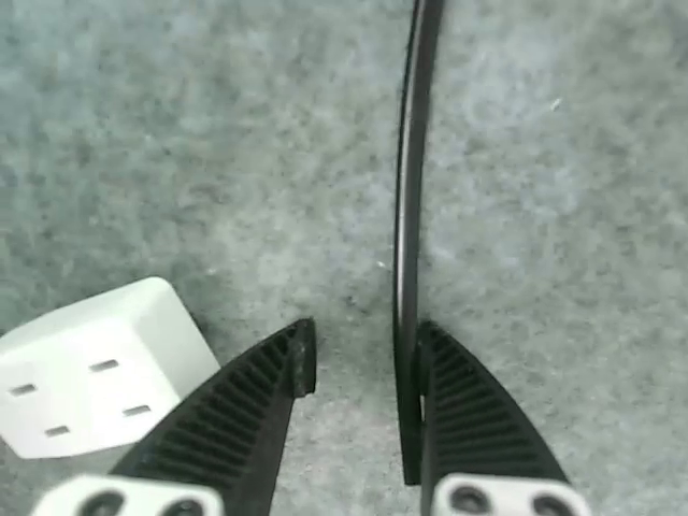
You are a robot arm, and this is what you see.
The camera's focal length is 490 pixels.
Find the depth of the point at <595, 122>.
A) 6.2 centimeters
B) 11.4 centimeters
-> B
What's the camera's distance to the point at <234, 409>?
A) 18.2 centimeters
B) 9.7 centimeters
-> B
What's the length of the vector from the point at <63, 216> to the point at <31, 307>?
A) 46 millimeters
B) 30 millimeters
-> B
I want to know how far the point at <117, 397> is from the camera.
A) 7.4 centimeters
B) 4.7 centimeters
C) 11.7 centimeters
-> C
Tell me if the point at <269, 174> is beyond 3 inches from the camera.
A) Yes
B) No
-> A
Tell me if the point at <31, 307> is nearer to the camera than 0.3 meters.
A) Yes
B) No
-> A
